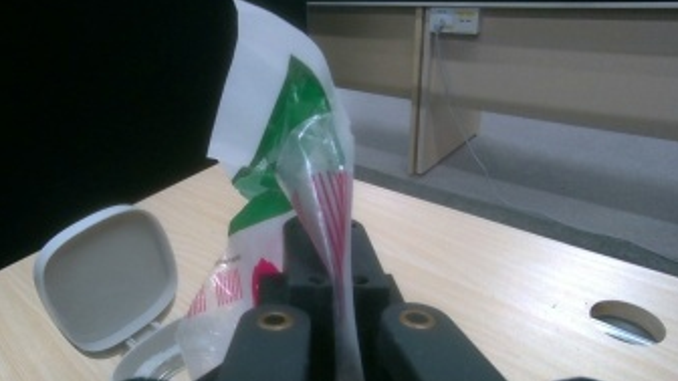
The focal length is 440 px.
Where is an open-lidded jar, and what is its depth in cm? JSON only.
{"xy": [107, 279], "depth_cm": 24.3}
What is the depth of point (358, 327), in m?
0.080
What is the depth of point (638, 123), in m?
1.259
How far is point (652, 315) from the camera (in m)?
0.355
